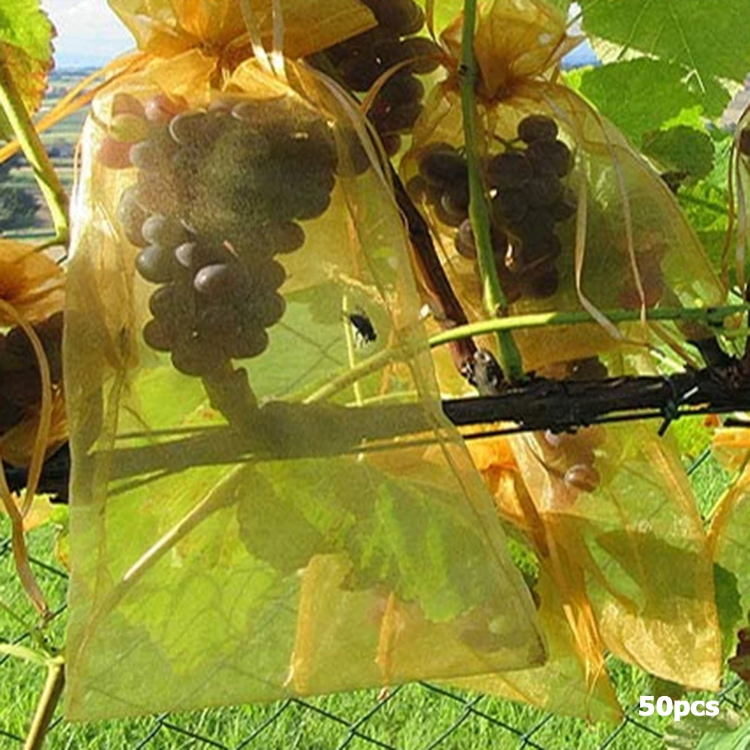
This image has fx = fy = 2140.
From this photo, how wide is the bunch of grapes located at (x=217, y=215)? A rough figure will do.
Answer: 0.10 m
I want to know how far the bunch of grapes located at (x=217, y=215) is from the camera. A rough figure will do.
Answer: 1.03 m
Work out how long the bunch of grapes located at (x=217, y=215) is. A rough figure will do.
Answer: 0.14 m
